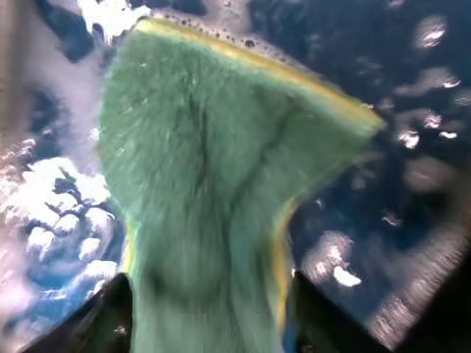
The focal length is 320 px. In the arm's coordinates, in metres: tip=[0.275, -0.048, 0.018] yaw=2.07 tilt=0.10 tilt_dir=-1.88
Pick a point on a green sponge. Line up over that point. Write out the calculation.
Green sponge: pixel (211, 167)
Spot straight below the gripper: (212, 257)
Offset right in the picture ~ -0.001 m
Offset up in the picture ~ 0.031 m
Picture right, in the arm's axes = (cos(yaw), sin(yaw)) = (cos(2.07), sin(2.07)) = (-0.479, 0.878)
Picture up, in the arm's axes = (-sin(yaw), cos(yaw)) = (-0.878, -0.479)
Move = offset right * picture right + offset up * picture up = -0.001 * (-0.479, 0.878) + 0.031 * (-0.878, -0.479) = (-0.027, -0.016) m
Target = tip + move = (0.275, -0.048) + (-0.027, -0.016) = (0.248, -0.064) m
Length of the move = sqrt((-0.027)**2 + (-0.016)**2) = 0.031 m
Already lined up (within 0.02 m)? 0.031 >= 0.02, so no
